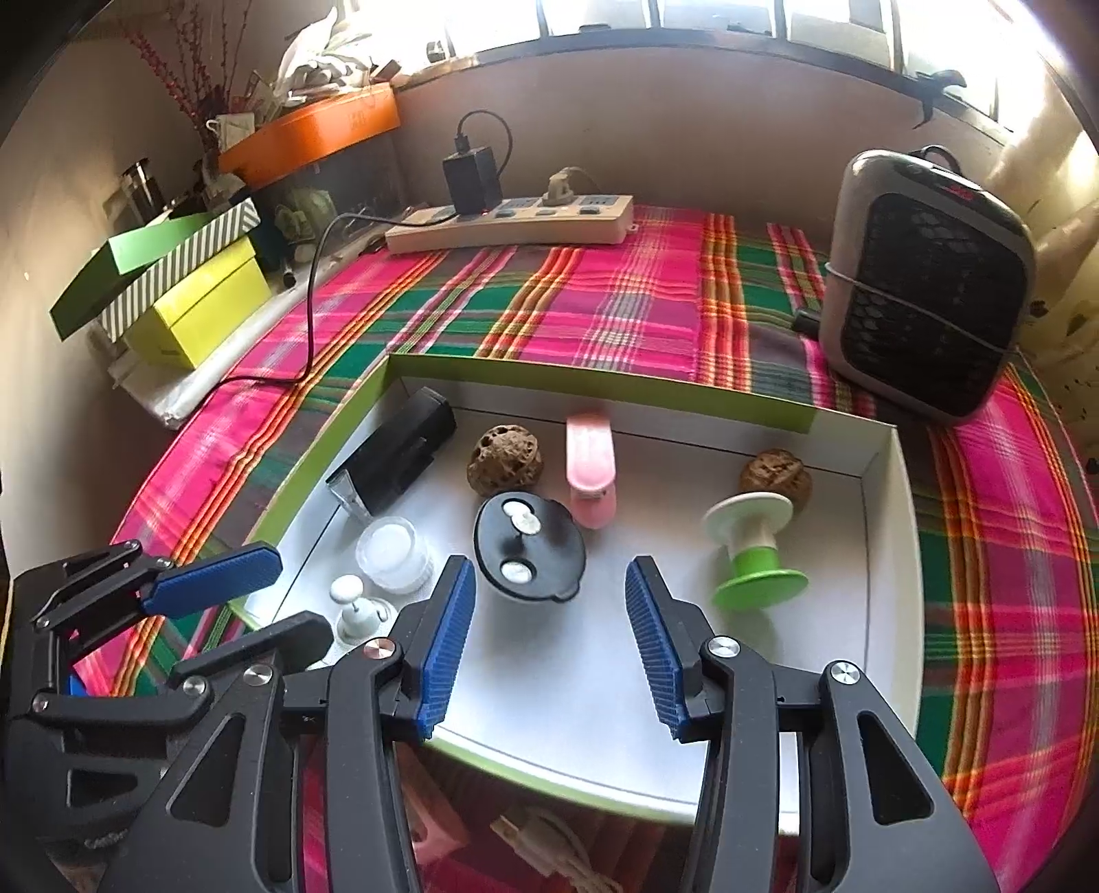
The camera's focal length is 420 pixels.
<question>Okay, and how long is the pink clip at (589, 448)? Answer in centimeters. Round it. Reply in plain English.</question>
<answer>About 5 cm.</answer>
<question>I'm about to grab the pink clip at (589, 448). How wide is it? Answer in centimeters. Round it. Reply in plain English.</question>
<answer>I'd estimate 2 cm.</answer>
<question>Distance of the pink clip at (589, 448) from the lens? Answer in centimeters. Round it. Reply in plain English.</question>
<answer>That's 16 cm.</answer>
